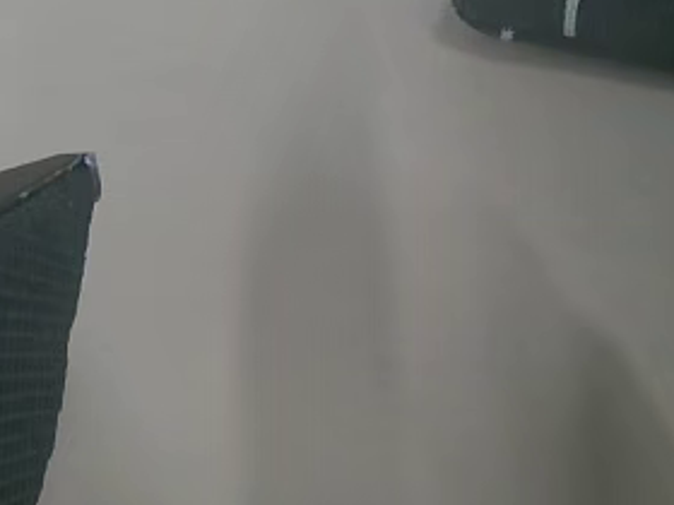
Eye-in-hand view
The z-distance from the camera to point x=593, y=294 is 13.0 centimeters.
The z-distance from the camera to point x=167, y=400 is 12.9 centimeters.
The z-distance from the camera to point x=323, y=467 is 12.2 centimeters.
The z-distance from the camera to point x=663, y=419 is 11.8 centimeters.
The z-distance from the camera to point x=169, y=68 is 17.0 centimeters.
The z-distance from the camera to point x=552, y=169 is 14.4 centimeters.
